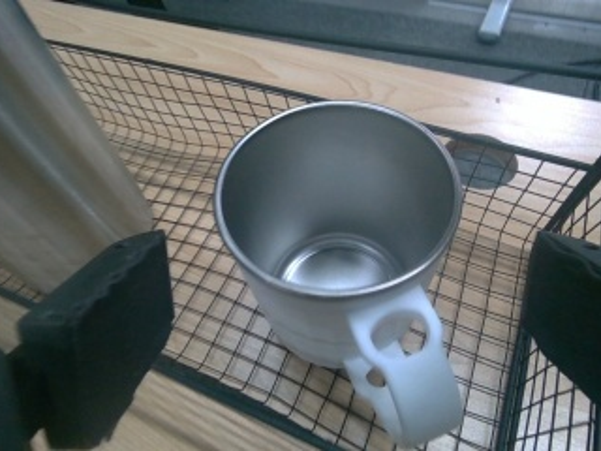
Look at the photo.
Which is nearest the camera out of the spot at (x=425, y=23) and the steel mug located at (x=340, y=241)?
The steel mug located at (x=340, y=241), by the look of it.
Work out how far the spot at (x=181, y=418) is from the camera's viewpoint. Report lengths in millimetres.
The spot at (x=181, y=418) sits about 204mm away.
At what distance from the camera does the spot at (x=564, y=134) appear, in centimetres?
It's roughly 28.0cm from the lens.
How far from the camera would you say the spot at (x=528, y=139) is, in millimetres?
Around 280mm.
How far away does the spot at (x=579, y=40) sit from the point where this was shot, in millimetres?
1334mm, roughly.
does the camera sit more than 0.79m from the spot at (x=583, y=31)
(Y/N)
Y
